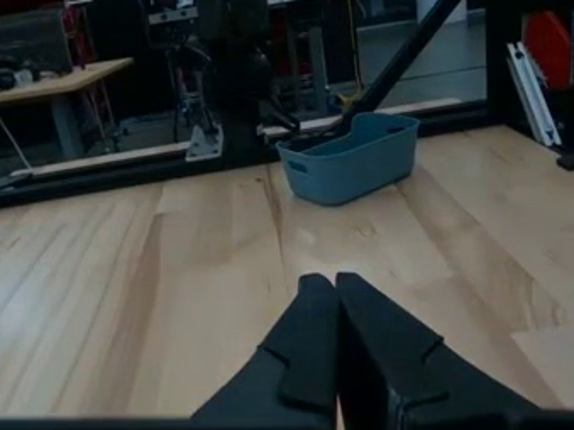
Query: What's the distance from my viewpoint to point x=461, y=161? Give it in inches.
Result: ~25.9 in
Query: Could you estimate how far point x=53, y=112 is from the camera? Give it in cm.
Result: ~269.5 cm
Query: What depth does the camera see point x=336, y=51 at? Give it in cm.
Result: ~428.2 cm
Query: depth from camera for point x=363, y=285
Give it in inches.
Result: ~4.0 in
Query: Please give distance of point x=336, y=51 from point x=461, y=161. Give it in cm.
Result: ~382.6 cm
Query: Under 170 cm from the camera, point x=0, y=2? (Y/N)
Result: N
